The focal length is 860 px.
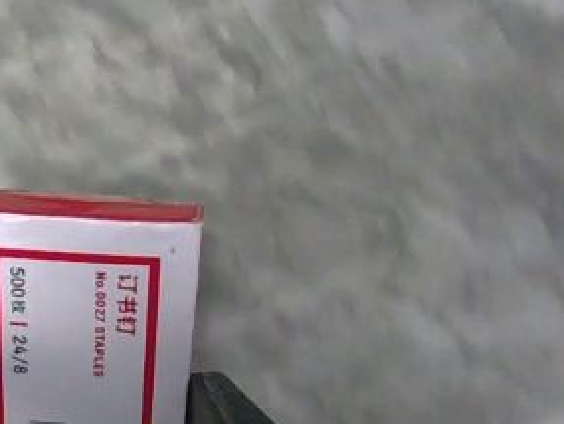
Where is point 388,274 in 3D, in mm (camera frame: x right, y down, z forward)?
(18, 11, 160)

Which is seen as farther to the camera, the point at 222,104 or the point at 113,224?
the point at 222,104

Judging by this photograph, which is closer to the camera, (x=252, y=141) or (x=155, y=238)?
(x=155, y=238)

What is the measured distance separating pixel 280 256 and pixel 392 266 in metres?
0.020

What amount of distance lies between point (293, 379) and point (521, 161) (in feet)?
0.180

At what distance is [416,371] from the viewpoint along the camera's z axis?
6.50 inches

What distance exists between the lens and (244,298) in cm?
15.8

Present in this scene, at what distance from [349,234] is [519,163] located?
0.031 metres

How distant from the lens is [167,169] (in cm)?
15.0

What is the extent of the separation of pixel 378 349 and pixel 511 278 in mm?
26

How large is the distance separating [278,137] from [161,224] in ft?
0.108

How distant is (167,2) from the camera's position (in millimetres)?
144

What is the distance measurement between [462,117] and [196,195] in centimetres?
4.6

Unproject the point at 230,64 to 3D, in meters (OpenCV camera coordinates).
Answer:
(-0.009, -0.025, 0.148)

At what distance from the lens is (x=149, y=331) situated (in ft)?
0.433

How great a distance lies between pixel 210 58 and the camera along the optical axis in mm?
147

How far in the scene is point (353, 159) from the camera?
15.4cm

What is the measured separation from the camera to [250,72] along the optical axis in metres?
0.148

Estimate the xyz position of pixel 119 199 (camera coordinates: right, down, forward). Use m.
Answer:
(-0.026, -0.002, 0.137)

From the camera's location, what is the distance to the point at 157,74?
0.480 ft
